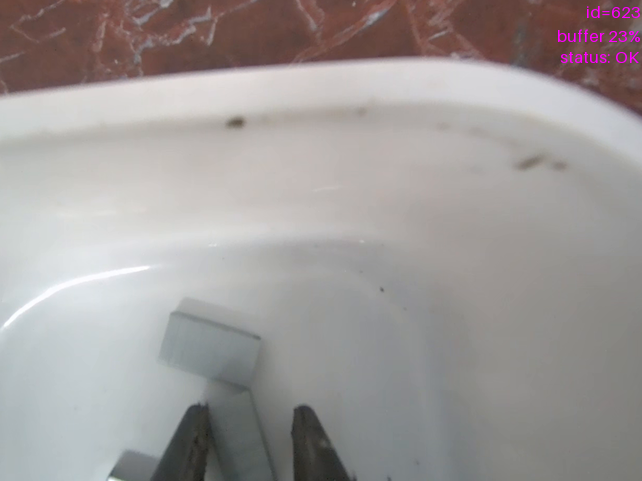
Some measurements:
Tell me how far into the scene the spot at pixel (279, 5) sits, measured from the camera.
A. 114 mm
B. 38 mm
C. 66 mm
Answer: A
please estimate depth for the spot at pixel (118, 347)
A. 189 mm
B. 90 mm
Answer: B
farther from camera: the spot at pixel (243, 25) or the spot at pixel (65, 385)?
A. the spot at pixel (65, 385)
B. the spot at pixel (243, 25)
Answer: B
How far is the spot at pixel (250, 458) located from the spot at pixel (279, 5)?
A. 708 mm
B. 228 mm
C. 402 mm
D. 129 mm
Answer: D
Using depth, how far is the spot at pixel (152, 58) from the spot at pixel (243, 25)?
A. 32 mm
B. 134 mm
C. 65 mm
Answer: A
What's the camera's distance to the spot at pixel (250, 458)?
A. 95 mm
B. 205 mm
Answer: A
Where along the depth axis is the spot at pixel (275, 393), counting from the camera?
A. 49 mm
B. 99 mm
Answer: B
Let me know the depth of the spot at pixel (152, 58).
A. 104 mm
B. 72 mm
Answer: A
